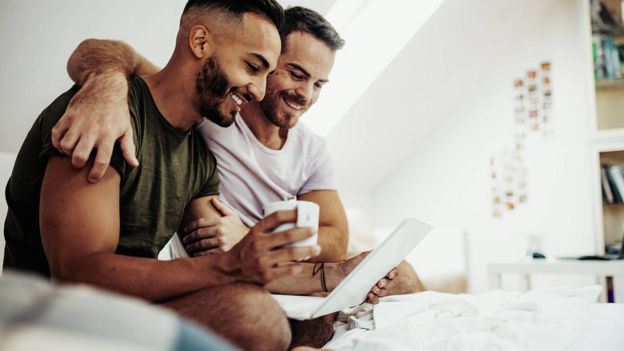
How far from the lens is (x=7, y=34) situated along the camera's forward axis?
1.34 meters

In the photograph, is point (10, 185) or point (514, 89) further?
point (514, 89)

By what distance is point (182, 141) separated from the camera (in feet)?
3.91

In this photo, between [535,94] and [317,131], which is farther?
[535,94]

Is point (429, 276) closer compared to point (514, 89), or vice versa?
point (429, 276)

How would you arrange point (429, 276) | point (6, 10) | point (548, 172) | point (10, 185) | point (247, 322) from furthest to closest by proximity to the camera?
point (548, 172)
point (429, 276)
point (6, 10)
point (10, 185)
point (247, 322)

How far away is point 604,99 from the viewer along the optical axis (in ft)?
10.7

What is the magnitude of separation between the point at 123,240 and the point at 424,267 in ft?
7.46

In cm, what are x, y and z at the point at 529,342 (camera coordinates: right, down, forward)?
(42, 32, 93)

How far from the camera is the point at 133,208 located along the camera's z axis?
104 centimetres

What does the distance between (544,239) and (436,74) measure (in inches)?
55.2

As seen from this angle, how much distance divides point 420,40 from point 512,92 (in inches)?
45.5

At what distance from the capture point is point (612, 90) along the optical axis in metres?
3.23

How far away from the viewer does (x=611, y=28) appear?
3205mm

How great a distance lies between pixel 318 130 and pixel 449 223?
4.69 feet

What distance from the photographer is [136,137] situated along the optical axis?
3.38 feet

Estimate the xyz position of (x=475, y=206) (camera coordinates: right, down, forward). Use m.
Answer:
(1.25, 0.24, 3.69)

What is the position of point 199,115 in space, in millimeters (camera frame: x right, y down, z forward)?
(-283, -152, 1214)

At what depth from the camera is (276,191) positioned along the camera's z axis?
1.58 m

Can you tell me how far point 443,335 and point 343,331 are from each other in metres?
0.24

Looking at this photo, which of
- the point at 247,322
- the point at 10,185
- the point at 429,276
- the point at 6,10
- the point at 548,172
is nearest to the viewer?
the point at 247,322

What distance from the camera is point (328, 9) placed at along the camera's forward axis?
237cm

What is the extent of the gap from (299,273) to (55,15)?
1.04 meters
